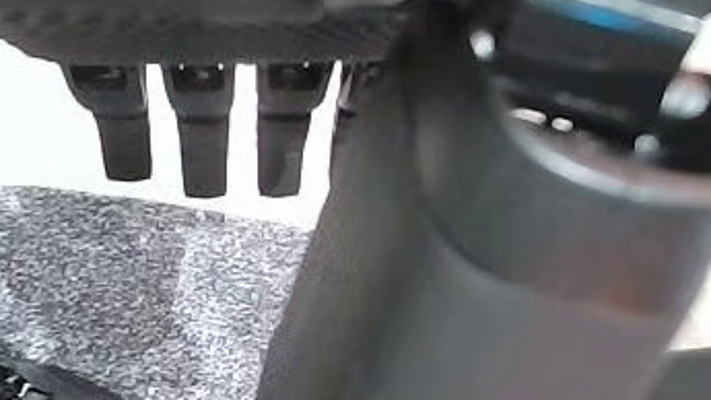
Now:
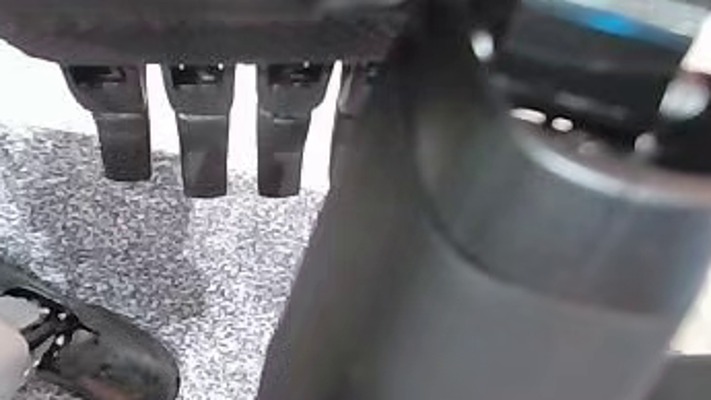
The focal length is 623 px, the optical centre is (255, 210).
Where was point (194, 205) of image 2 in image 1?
[148, 246]
